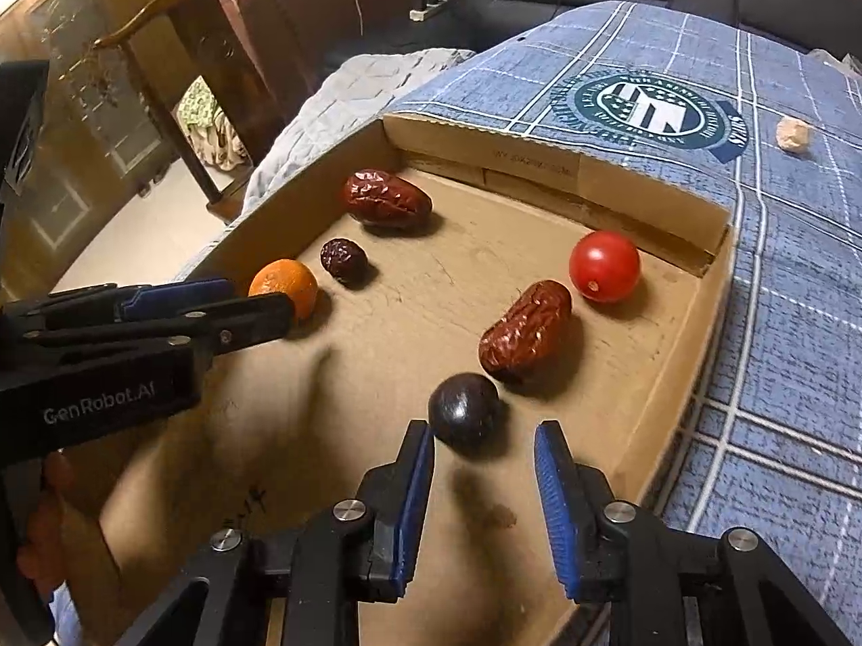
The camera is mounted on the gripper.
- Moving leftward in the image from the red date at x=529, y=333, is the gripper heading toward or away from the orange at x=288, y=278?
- toward
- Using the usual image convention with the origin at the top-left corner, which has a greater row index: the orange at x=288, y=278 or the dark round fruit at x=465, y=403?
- the dark round fruit
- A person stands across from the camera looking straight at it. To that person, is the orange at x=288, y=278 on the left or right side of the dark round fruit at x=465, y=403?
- right
